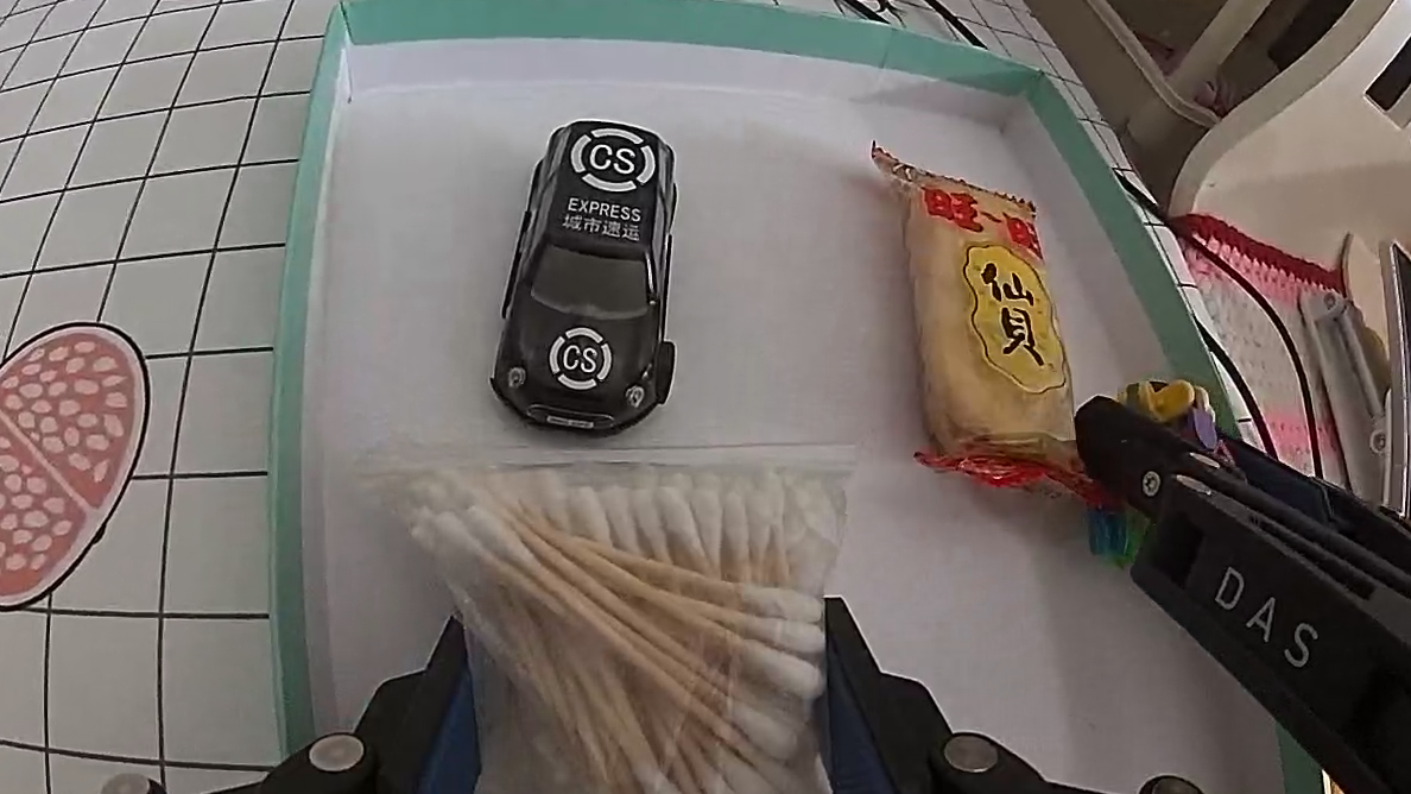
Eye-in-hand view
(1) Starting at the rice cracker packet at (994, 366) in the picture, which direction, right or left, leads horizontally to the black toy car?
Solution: left
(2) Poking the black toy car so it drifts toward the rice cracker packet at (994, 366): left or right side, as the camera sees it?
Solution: left
